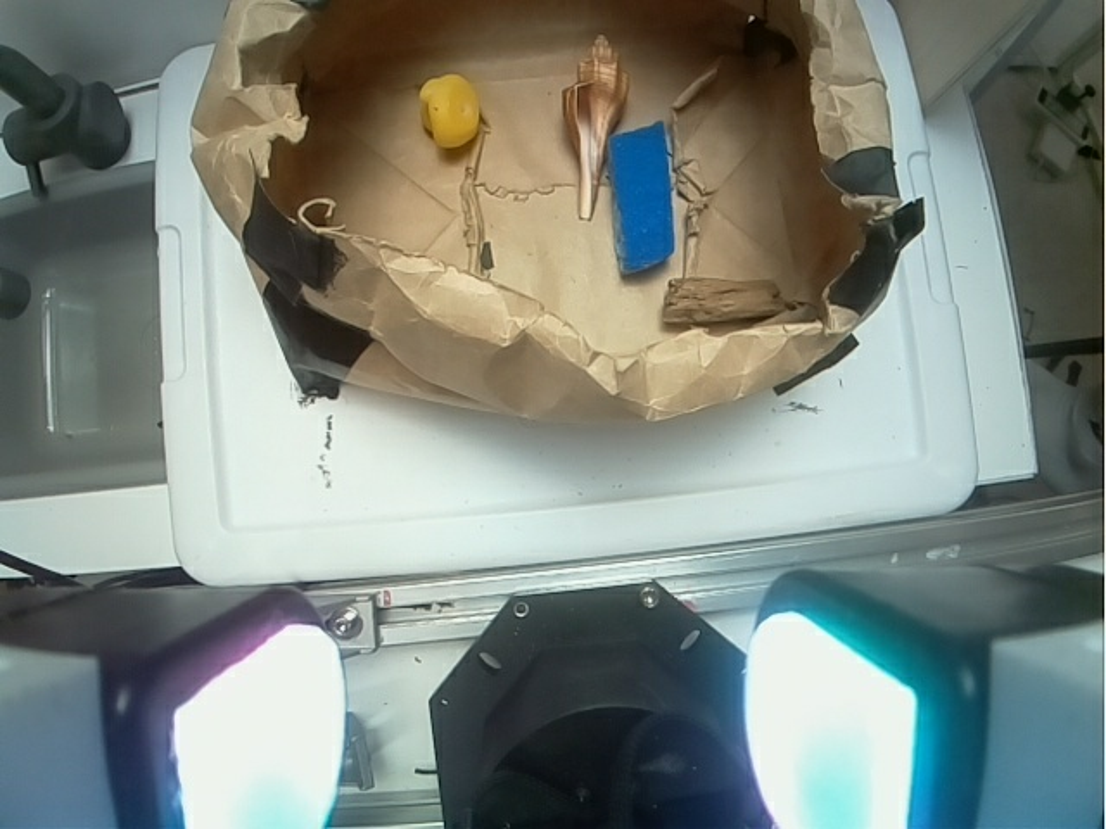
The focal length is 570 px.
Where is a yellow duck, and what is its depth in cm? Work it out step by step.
Position in the image: (451, 104)
Edges: (447, 75), (453, 147)
Size in the image = √((453 - 447)² + (147 - 75)²) = 72 px
Physical size ≈ 3.5 cm
Distance from the camera = focal length · physical size / size in the image = 570 · 3.5 / 72 = 27.7 cm
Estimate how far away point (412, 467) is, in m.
0.287
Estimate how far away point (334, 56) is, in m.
0.276
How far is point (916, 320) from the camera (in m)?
0.283
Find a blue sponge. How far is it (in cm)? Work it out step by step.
Position in the image: (640, 163)
Edges: (636, 130), (647, 266)
Size in the image = √((647 - 636)² + (266 - 130)²) = 136 px
Physical size ≈ 6.8 cm
Distance from the camera = focal length · physical size / size in the image = 570 · 6.8 / 136 = 28.5 cm
